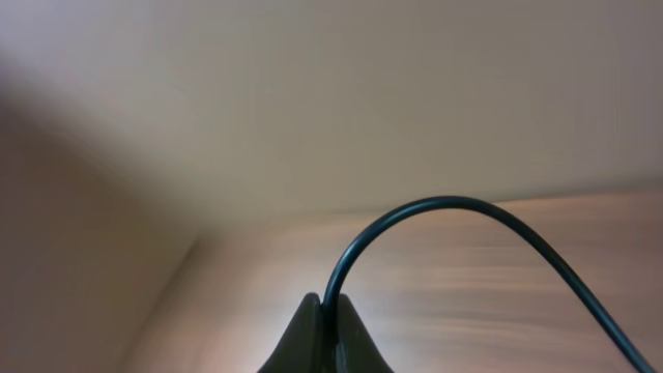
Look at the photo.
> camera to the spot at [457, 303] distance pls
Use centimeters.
Approx. 54.4 centimeters
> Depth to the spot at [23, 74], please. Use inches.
Approx. 29.0 inches
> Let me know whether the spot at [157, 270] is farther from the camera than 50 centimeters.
Yep
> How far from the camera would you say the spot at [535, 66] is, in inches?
Approx. 17.5 inches
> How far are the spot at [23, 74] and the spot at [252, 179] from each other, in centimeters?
Approx. 54.8 centimeters
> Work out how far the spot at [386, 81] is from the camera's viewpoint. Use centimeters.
Approx. 52.9 centimeters
